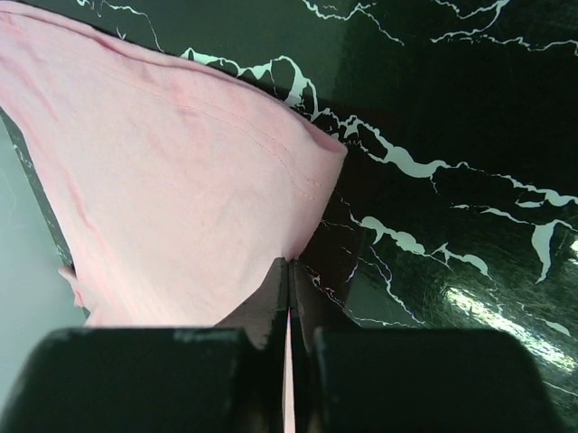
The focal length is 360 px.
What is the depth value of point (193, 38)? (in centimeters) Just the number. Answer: 17
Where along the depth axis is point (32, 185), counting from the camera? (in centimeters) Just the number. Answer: 57
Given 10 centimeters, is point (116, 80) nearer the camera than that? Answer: No
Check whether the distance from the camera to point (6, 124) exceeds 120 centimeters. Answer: No
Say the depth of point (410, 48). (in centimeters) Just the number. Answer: 11
